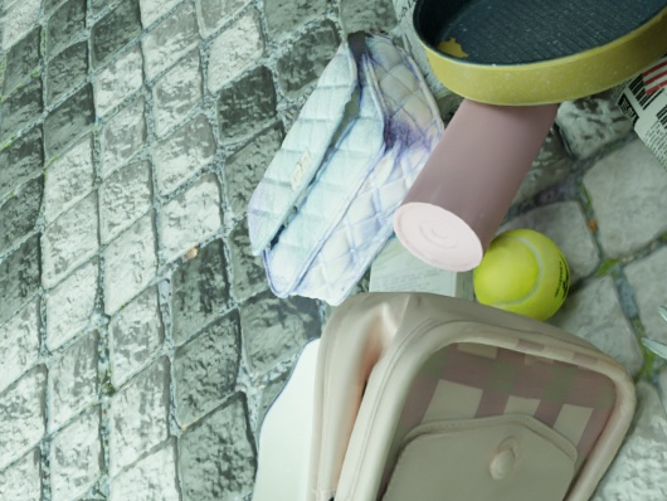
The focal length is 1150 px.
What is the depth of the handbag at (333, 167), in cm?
89.1
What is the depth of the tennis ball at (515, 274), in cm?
78.3
